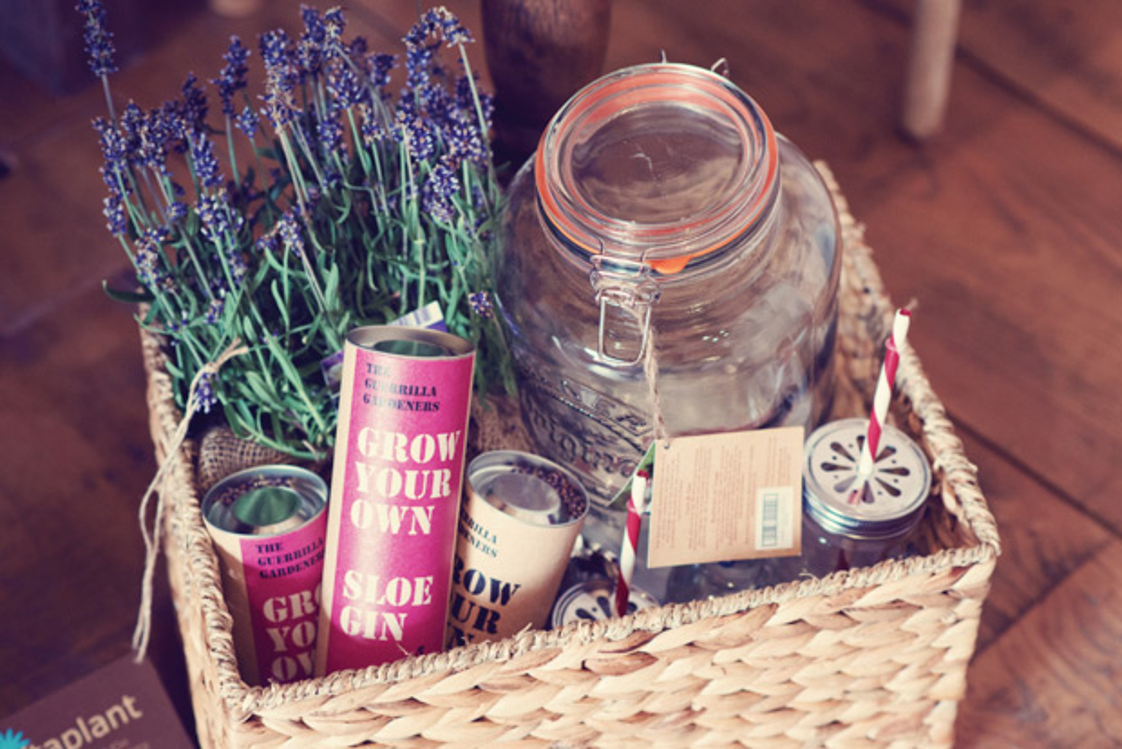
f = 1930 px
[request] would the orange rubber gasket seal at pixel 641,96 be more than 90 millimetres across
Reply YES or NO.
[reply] YES
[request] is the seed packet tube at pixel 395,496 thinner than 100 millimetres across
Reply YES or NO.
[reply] YES
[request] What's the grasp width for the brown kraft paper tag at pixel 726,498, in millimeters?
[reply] I'd put it at 85 millimetres.
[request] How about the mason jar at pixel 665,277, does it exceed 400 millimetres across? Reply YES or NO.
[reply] NO
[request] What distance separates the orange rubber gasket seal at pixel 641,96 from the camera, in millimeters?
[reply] 1034 millimetres from the camera.
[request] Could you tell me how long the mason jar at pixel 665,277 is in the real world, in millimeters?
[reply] It's 257 millimetres long.
